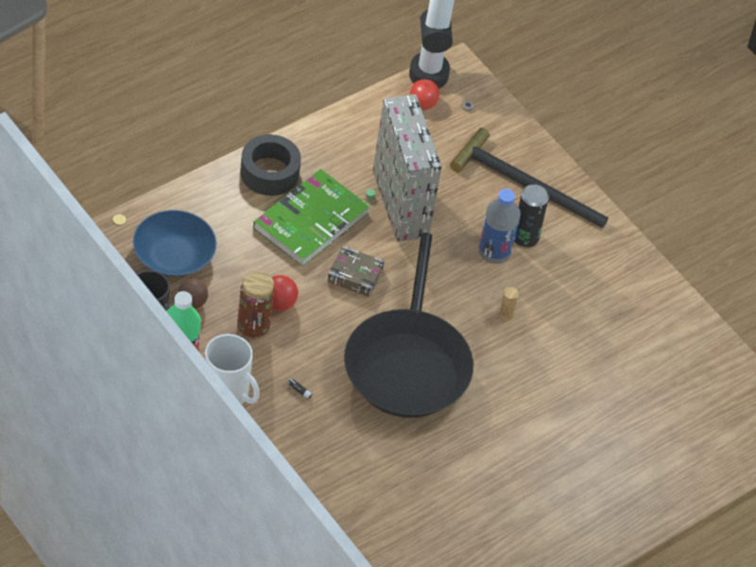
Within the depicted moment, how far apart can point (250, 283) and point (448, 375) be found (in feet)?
1.34

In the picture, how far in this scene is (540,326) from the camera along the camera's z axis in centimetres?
522.8

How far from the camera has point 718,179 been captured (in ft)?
21.74

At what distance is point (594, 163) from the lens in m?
6.62

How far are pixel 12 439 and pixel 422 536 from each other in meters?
1.07

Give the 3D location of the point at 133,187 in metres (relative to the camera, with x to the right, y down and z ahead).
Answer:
(-0.566, -0.222, 6.430)

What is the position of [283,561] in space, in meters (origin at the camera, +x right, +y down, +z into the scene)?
(-0.157, 0.465, 4.641)

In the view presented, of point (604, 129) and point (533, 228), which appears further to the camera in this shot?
point (604, 129)

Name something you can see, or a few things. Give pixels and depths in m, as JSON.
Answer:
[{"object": "box", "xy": [406, 167], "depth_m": 5.161}, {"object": "can", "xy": [531, 214], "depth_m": 5.258}]

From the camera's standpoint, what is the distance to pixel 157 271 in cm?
509.7

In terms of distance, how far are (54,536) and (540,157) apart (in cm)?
125.1

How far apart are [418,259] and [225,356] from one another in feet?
1.41

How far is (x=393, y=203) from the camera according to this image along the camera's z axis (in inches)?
208.55

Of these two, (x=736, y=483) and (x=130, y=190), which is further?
(x=130, y=190)

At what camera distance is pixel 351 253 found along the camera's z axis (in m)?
5.25

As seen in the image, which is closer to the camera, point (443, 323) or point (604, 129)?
point (443, 323)

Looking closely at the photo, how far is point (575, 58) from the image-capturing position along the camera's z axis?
22.375 ft

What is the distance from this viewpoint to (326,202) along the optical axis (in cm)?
533.2
